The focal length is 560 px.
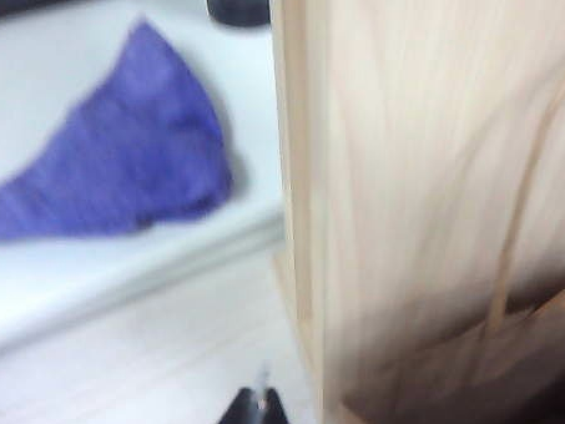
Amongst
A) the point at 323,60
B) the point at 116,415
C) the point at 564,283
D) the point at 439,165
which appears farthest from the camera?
the point at 116,415

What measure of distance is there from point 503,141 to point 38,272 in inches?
10.68

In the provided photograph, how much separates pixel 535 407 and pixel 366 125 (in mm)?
209

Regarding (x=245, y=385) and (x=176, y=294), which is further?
(x=176, y=294)

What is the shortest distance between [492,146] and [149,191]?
8.41 inches

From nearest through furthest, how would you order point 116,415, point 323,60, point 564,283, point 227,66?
point 323,60 → point 564,283 → point 116,415 → point 227,66

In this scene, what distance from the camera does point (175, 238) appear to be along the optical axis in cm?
35.1

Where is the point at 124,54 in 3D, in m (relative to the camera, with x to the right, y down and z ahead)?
(-0.116, -0.116, 0.420)

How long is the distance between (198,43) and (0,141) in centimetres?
17.9

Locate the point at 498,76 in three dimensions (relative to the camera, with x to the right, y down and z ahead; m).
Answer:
(0.063, -0.039, 0.160)

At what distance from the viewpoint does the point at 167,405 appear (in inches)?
13.47

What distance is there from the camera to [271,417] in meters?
0.088

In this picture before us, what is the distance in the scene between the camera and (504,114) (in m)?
0.173

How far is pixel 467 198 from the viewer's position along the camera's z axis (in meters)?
0.199

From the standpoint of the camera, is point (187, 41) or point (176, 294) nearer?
point (176, 294)

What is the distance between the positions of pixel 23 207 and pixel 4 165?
81 millimetres

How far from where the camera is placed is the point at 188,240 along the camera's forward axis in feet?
1.158

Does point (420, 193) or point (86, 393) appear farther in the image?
point (86, 393)

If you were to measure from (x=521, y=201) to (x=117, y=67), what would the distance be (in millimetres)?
314

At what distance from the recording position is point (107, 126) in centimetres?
36.8

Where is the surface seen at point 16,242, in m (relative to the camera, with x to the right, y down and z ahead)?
(-0.159, 0.018, 0.354)

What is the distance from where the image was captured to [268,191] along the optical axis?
37.4cm

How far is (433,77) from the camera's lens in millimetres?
155
